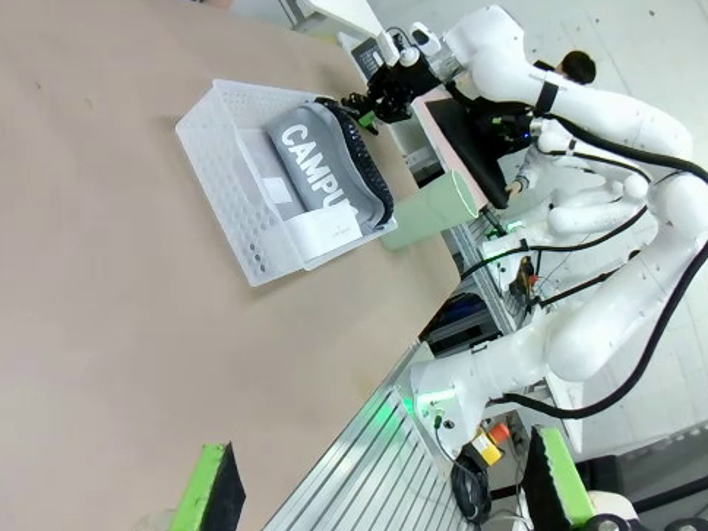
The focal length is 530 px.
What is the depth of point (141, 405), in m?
0.376
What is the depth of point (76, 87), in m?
0.431
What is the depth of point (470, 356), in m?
1.015
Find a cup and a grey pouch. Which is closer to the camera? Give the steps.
Cup: at (445, 205), depth ≈ 79.4 cm
Grey pouch: at (318, 141), depth ≈ 68.7 cm
Comparison: 68.7 < 79.4
Closer to the camera: grey pouch
